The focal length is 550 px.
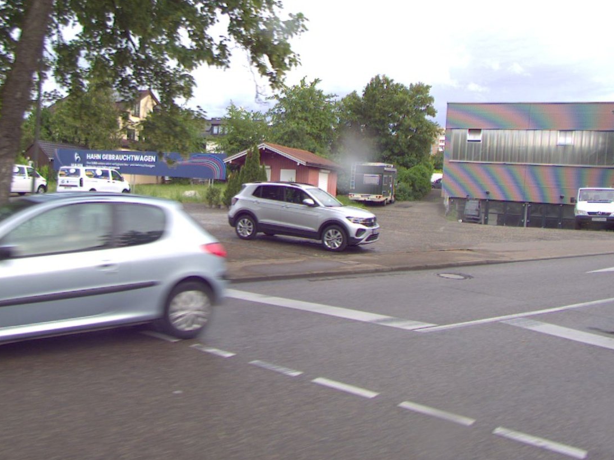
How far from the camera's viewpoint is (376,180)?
38.5 metres

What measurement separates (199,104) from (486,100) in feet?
116

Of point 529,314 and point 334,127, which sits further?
point 334,127

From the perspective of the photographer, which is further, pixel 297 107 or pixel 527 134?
pixel 297 107

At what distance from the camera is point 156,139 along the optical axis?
44.4ft

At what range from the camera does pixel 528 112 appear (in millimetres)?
42438

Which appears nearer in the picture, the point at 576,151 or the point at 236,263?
the point at 236,263

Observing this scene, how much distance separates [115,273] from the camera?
4.95m

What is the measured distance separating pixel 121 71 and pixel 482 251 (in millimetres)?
9500

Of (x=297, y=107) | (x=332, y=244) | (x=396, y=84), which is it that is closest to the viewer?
(x=332, y=244)

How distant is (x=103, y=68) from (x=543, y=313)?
10322 millimetres

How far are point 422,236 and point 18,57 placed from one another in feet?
41.7

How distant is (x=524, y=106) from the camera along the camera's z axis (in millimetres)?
42485

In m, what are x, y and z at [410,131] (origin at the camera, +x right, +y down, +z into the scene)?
(11.11, -10.44, 61.73)

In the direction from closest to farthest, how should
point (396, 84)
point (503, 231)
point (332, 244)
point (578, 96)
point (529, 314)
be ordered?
point (529, 314)
point (332, 244)
point (503, 231)
point (578, 96)
point (396, 84)

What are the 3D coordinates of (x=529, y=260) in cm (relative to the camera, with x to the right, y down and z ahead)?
(483, 62, 1302)

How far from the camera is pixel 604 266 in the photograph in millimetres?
12360

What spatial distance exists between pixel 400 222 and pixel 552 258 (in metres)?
9.35

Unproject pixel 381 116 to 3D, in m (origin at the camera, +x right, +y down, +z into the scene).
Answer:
(8.27, -12.39, 63.56)

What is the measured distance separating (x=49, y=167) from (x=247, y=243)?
45.6 m

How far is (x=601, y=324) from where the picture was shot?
723cm

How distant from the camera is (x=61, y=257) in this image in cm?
468

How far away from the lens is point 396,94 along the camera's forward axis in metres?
61.9
